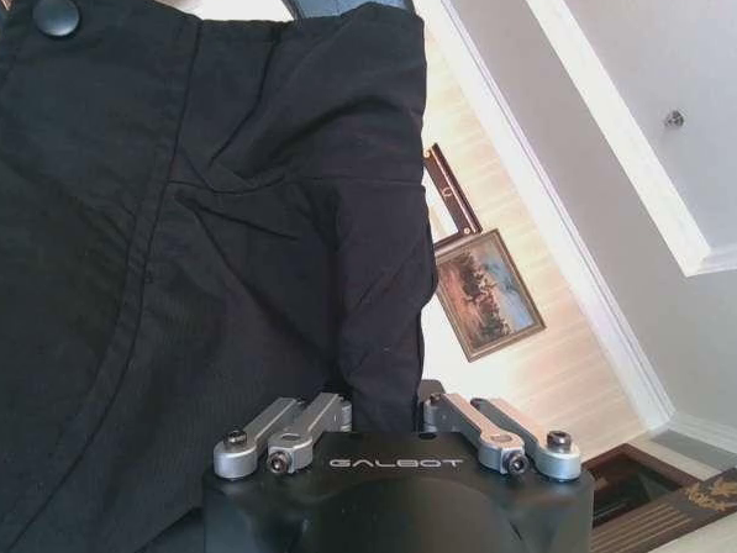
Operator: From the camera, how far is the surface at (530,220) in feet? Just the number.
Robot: 12.0
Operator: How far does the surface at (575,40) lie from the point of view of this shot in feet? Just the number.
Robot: 8.9
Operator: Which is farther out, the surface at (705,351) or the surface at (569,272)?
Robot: surface at (569,272)
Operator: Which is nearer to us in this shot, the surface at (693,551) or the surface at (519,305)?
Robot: surface at (693,551)
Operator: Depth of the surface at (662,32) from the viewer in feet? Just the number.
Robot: 7.1
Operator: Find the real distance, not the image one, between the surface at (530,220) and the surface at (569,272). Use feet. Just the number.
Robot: 1.6
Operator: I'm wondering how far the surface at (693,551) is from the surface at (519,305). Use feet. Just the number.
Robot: 5.9
